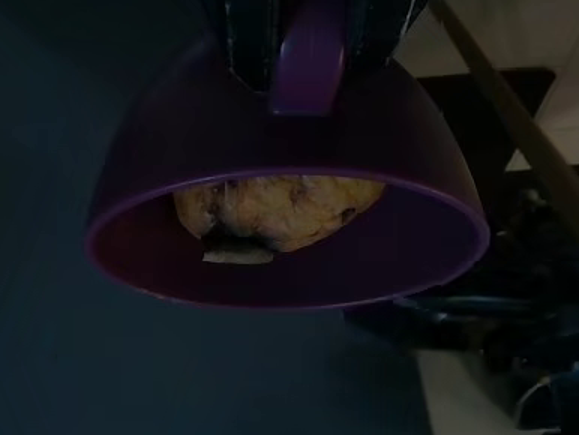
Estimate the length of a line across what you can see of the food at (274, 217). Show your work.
Actual size ≈ 5.1 cm
Opposite edges: (187, 229), (371, 205)
Size in the image = √((371 − 187)² + (229 − 205)²) = 186 px
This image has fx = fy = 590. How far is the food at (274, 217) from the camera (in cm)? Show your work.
Depth = focal length × actual size / size in the image = 590 × 5.1 / 186 = 16.2 cm
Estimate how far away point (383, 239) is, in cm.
17.5
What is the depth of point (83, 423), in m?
0.366
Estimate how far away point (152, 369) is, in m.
0.382
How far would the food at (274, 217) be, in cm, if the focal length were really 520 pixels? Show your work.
Depth = focal length × actual size / size in the image = 520 × 5.1 / 186 = 14.3 cm
